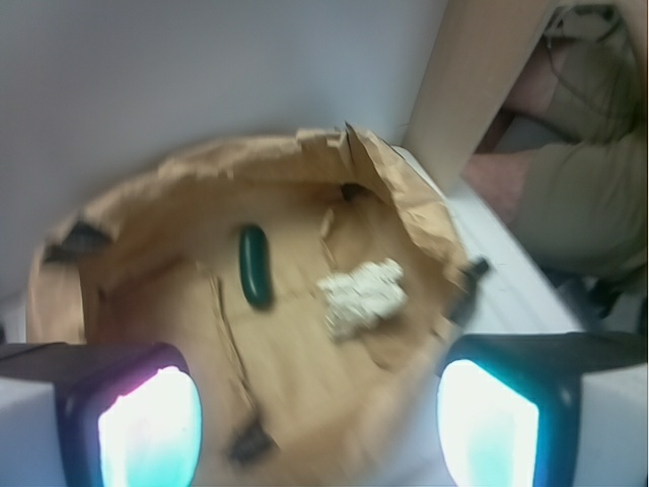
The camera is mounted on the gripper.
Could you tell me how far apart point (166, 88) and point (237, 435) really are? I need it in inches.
9.5 in
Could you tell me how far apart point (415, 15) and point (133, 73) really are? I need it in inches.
7.7 in
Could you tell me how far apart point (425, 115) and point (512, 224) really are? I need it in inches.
9.2 in
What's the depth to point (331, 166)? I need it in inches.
9.8 in
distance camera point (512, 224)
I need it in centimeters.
43.5 cm
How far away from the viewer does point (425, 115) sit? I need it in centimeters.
29.7 cm
